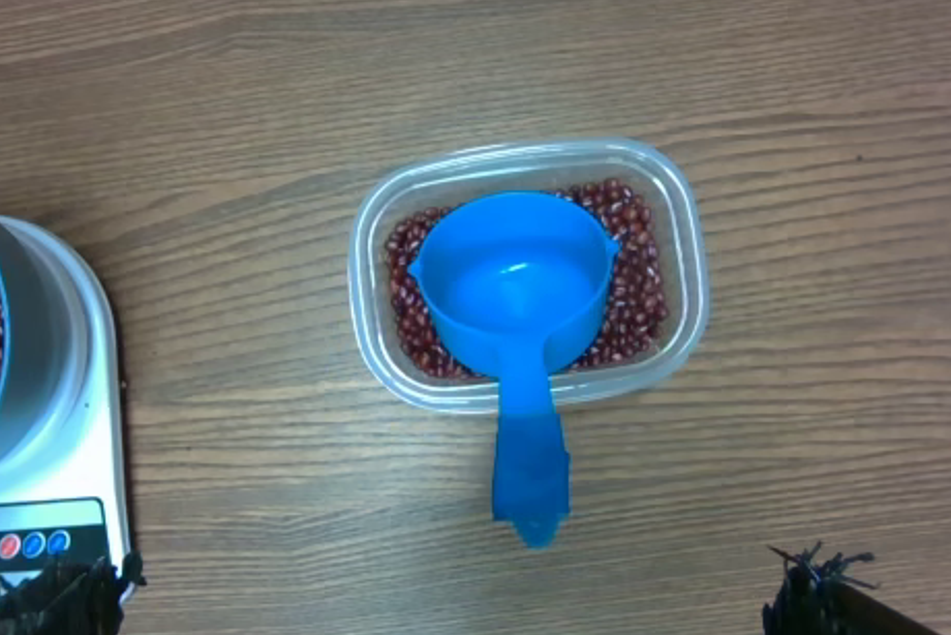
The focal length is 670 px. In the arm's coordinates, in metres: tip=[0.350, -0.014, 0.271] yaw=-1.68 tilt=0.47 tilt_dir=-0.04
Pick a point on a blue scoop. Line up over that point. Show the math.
Blue scoop: pixel (513, 261)
Where the gripper would land: (471, 433)
Gap right in the image: about 0.021 m
Gap up in the image: about 0.088 m
Image right, in the arm's axes = (cos(yaw), sin(yaw)) = (cos(-1.68), sin(-1.68)) = (-0.109, -0.994)
Image up, in the arm's axes = (-sin(yaw), cos(yaw)) = (0.994, -0.109)
Move = gap right * image right + gap up * image up = 0.021 * (-0.109, -0.994) + 0.088 * (0.994, -0.109) = (0.085, -0.030) m
Goal = tip + move = (0.350, -0.014) + (0.085, -0.030) = (0.435, -0.044) m
Distance to move = sqrt(0.085^2 + (-0.030)^2) = 0.090 m
Lined up before moving (within 0.02 m)? 0.090 >= 0.02, so no
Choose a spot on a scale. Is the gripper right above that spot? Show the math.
Scale: pixel (36, 511)
Where the gripper would land: (471, 433)
Gap right in the image: about -0.238 m
Gap up in the image: about -0.045 m
Image right, in the arm's axes = (cos(yaw), sin(yaw)) = (cos(-1.68), sin(-1.68)) = (-0.109, -0.994)
Image up, in the arm's axes = (-sin(yaw), cos(yaw)) = (0.994, -0.109)
Move = gap right * image right + gap up * image up = -0.238 * (-0.109, -0.994) + (-0.045) * (0.994, -0.109) = (-0.019, 0.241) m
Goal = tip + move = (0.350, -0.014) + (-0.019, 0.241) = (0.331, 0.227) m
Distance to move = sqrt((-0.019)^2 + 0.241^2) = 0.242 m
Lined up (within 0.02 m)? 0.242 >= 0.02, so no
